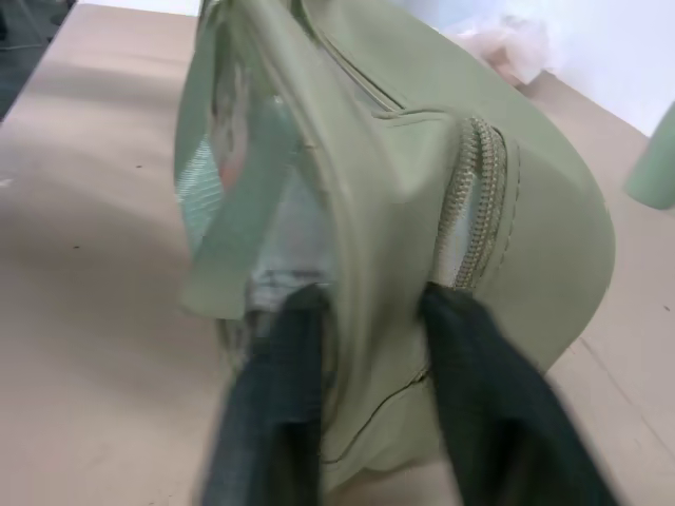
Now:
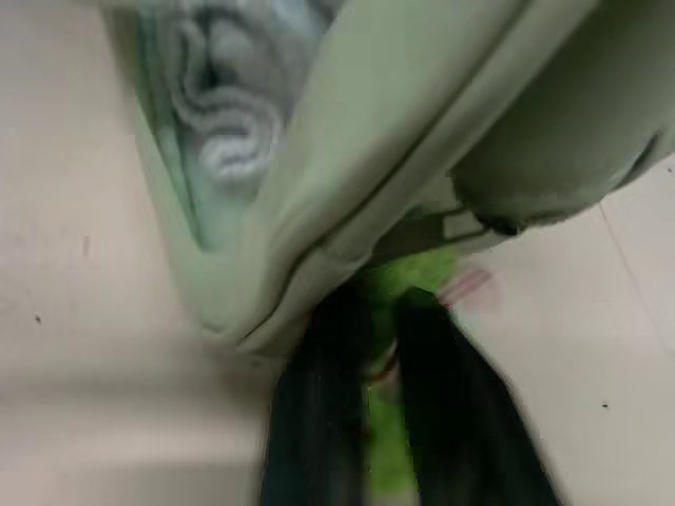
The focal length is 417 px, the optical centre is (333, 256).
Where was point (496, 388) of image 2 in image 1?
on the gripper
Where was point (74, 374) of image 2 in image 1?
out of view
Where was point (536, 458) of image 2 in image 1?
on the gripper
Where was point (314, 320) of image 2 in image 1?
on the gripper
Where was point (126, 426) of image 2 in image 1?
out of view
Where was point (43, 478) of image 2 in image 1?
out of view
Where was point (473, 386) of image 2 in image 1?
on the gripper
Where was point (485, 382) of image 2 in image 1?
on the gripper
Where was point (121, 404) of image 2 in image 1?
out of view
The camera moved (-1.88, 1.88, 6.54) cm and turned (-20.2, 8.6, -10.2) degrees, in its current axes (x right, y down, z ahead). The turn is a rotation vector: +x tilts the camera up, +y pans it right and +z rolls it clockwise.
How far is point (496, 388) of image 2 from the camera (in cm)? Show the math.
Match in image 1: it moves with the camera, so can't triangulate
Estimated depth ≈ 6.4 cm
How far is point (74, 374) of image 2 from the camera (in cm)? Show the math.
Match in image 1: out of view, so can't triangulate
Estimated depth ≈ 9.9 cm
